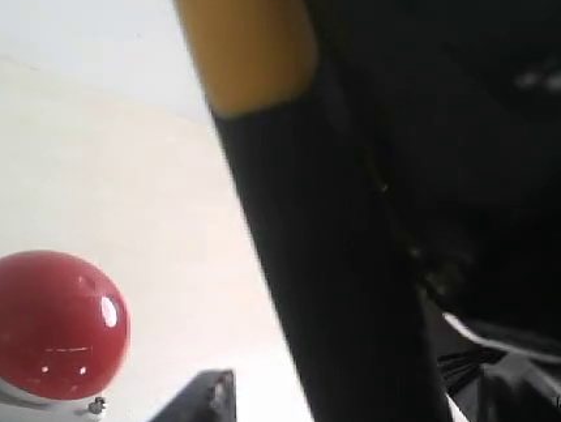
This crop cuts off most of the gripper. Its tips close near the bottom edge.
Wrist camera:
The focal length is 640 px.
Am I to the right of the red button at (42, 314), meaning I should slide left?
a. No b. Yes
b. Yes

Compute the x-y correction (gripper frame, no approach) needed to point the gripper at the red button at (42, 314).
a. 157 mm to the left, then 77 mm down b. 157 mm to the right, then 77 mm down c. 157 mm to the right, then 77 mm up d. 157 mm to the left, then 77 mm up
a. 157 mm to the left, then 77 mm down

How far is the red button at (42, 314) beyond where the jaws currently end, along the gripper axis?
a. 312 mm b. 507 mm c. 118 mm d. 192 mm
d. 192 mm

